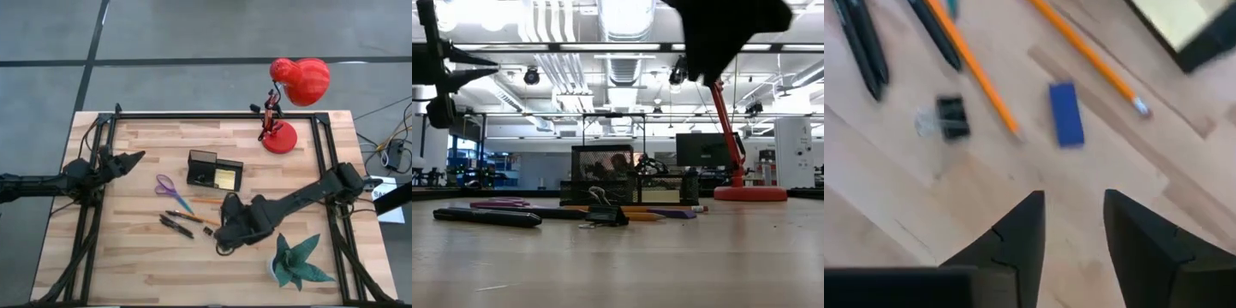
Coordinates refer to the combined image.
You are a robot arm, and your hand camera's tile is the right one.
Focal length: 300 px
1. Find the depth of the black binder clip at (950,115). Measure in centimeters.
22.8
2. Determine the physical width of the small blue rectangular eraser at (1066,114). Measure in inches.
0.8
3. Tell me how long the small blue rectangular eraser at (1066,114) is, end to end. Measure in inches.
2.0
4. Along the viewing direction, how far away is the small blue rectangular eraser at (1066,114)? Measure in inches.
9.1
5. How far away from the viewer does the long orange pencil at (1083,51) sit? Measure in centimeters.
23.6
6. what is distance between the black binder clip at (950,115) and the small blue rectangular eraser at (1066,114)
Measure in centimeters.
8.8
